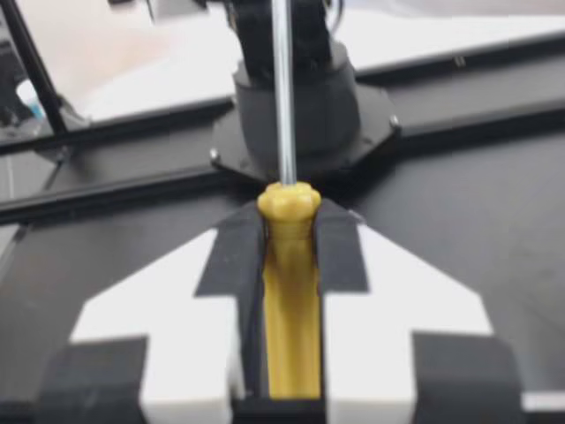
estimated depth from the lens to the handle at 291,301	128 mm
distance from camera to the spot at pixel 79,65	739 mm
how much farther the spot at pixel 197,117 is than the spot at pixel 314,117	206 mm
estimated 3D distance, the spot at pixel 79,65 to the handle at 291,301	702 mm
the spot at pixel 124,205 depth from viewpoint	605 mm
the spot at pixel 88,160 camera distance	716 mm
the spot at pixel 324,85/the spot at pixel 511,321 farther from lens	The spot at pixel 324,85
